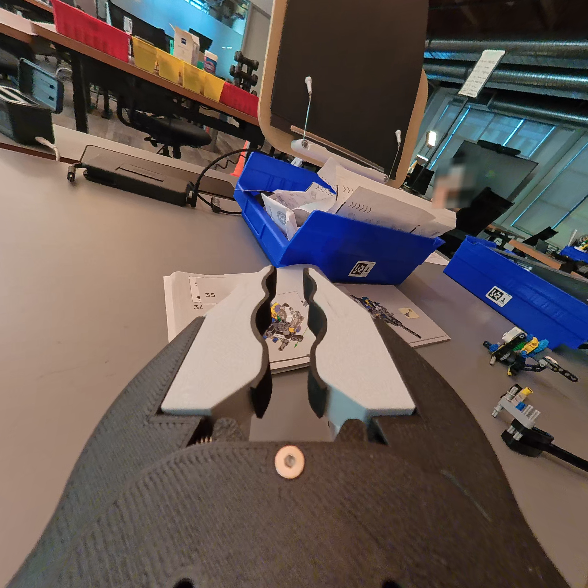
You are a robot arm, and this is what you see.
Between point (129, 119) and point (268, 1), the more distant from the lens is point (268, 1).
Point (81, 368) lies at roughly 15.6 cm from the camera.
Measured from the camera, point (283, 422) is 17.7 cm away.
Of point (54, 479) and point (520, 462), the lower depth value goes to point (54, 479).
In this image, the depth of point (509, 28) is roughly 388.9 cm.
